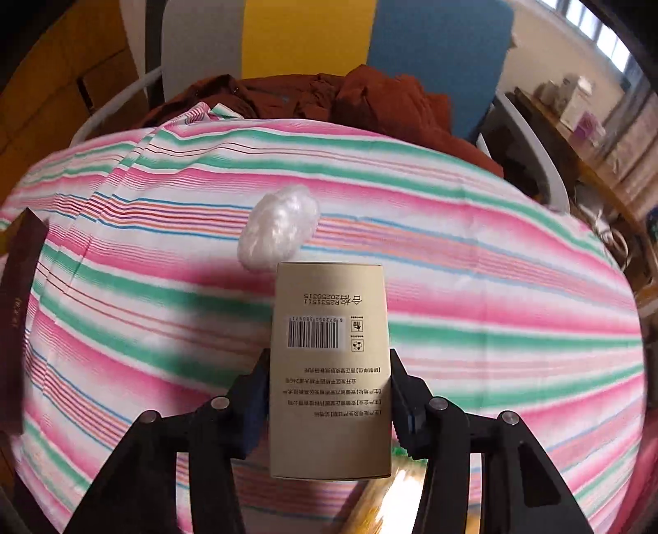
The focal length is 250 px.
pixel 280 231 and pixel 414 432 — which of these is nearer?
pixel 414 432

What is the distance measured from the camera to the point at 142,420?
0.062 metres

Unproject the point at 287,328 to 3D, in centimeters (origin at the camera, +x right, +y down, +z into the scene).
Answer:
(-1.7, 1.7, 10.4)

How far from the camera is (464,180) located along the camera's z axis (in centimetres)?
20.8

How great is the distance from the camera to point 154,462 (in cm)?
4.7

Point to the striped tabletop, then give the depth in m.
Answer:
(493, 287), 0.173 m

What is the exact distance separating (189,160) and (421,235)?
0.778 ft

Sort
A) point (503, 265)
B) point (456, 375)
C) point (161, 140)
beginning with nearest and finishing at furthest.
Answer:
point (456, 375)
point (503, 265)
point (161, 140)

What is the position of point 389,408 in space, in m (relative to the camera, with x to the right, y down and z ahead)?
(0.025, 0.049, 0.092)

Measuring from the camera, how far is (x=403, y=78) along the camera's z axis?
220mm

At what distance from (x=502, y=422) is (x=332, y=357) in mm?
71

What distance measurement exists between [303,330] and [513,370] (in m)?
0.166

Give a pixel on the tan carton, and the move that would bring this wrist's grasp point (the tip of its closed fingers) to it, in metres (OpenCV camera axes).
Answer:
(329,369), offset (-0.001, -0.004, -0.033)

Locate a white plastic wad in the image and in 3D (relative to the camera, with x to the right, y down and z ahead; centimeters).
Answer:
[279, 229], at (-2.9, -3.5, 14.9)

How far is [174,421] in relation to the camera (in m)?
0.071

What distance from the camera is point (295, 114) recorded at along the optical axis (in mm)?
433

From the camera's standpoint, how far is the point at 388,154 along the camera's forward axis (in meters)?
0.216

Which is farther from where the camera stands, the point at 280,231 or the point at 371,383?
the point at 280,231

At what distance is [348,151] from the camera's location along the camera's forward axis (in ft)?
0.712

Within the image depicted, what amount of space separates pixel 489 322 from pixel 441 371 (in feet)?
0.187
